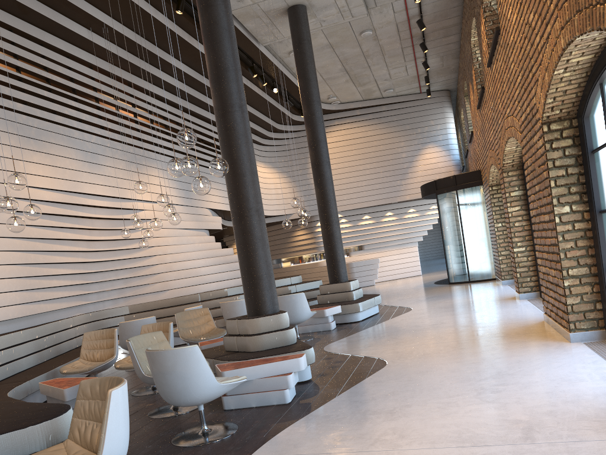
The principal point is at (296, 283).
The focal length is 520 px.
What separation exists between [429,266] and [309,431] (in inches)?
859

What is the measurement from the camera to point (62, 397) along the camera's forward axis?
5162mm

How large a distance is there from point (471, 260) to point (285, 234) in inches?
313

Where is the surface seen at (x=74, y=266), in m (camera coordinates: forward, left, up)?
(8.70, 3.71, 0.30)

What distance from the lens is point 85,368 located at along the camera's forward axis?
623cm

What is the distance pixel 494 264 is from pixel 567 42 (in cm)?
972

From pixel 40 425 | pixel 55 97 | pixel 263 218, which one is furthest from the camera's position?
pixel 55 97

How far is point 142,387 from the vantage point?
649cm

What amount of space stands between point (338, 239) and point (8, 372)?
597cm

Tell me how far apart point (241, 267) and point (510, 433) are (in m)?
3.48

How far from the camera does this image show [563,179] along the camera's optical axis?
516 centimetres

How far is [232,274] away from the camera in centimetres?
1157

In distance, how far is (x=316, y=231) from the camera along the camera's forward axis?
1847 cm

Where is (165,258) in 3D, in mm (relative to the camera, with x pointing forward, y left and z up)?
(10587, 2669, 515)

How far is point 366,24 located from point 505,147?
17.1ft

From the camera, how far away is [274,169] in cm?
1772

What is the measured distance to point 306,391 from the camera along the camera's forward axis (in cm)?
501

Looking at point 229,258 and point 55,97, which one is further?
point 229,258

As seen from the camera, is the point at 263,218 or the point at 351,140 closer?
the point at 263,218

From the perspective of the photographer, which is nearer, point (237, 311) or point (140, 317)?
point (237, 311)

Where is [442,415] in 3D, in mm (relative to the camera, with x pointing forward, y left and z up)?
(3720, -1037, -933)

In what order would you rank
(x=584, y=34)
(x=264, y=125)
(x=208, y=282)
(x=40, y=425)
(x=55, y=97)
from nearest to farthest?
(x=40, y=425) → (x=584, y=34) → (x=55, y=97) → (x=208, y=282) → (x=264, y=125)

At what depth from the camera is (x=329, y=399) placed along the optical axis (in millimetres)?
4630
